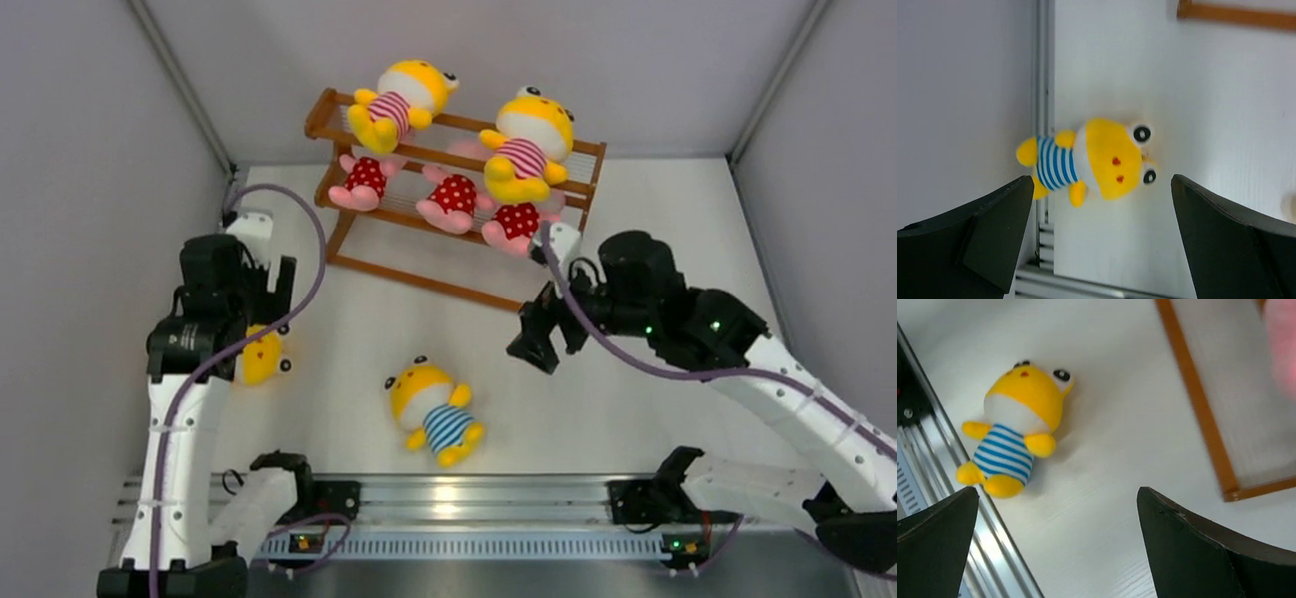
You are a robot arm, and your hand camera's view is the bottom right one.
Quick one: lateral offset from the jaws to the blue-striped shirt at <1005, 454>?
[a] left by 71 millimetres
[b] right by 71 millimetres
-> [a]
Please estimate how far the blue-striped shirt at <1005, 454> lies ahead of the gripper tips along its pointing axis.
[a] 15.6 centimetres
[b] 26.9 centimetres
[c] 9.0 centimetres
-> [a]
